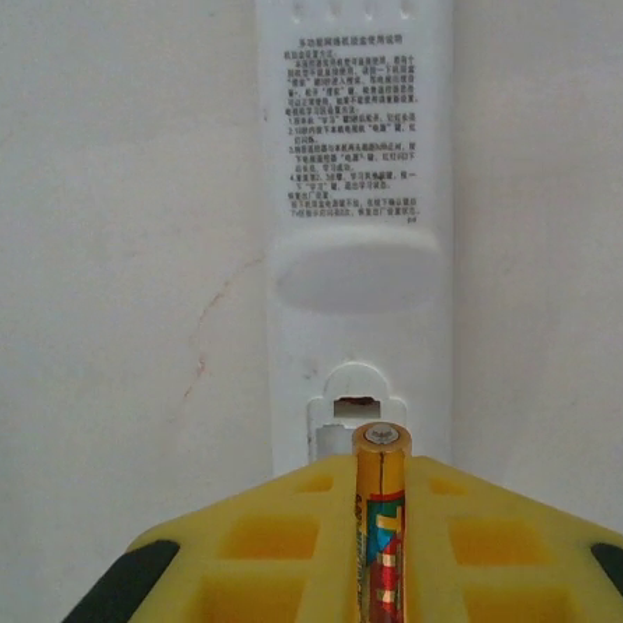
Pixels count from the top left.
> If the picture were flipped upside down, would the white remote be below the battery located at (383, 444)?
Yes.
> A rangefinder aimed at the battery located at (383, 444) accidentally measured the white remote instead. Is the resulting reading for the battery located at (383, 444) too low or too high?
Too high.
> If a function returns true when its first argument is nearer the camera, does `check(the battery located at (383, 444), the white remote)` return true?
Yes.
